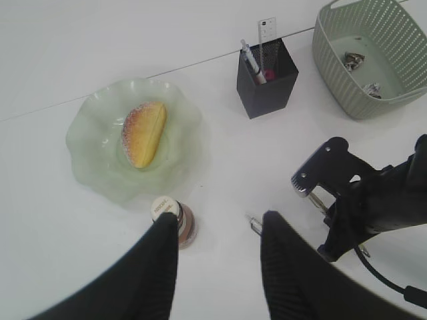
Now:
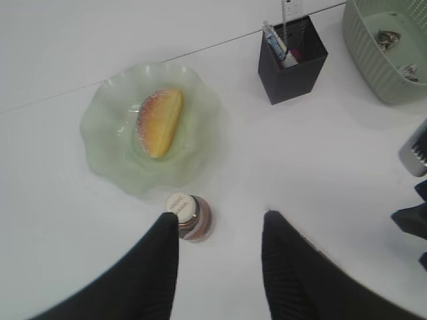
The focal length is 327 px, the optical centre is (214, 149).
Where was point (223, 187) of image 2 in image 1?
[205, 196]
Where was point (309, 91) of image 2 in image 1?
[284, 106]
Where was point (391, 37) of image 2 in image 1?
[356, 58]
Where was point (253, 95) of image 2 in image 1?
[232, 110]
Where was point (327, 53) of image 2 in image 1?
[297, 72]
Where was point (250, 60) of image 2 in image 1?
[229, 77]
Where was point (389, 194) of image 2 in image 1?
hidden
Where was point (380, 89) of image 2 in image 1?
[347, 104]
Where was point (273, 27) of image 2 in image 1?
[250, 47]
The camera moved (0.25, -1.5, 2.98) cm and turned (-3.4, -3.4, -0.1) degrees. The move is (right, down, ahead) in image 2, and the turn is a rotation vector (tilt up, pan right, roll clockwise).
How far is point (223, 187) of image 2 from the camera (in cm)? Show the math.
Match in image 1: (205, 196)
Lens distortion: small
Without the rotation = (205, 196) rotated by (3.4, 3.4, 0.1) degrees = (224, 176)
Shift in y = 176 - 187 = -11 px
Pixels from centre = 176 - 149 = 27 px
Depth = (focal length × move down - pixels from centre × move ahead) / shift = (327 × (-1.5) - 27 × 2.98) / (-11) = (-490.5 - 80.46) / (-11) = -570.96 / (-11) = 51.9 cm
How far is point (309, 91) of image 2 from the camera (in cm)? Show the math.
Match in image 1: (284, 106)
Lens distortion: small
Without the rotation = (284, 106) rotated by (3.4, 3.4, 0.1) degrees = (305, 85)
Shift in y = 85 - 91 = -6 px, too small to triangulate
Depth ≈ 55.6 cm
